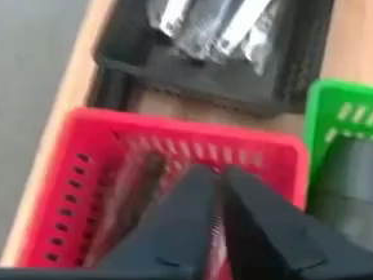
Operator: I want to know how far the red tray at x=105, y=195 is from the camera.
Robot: 0.217 m.
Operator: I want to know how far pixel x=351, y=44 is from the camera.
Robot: 0.263 m.
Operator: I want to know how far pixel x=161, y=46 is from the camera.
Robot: 0.259 m.
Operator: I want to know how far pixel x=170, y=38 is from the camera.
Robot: 0.256 m.
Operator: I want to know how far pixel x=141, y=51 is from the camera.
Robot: 0.248 m.
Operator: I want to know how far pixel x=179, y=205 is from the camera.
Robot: 0.081 m.
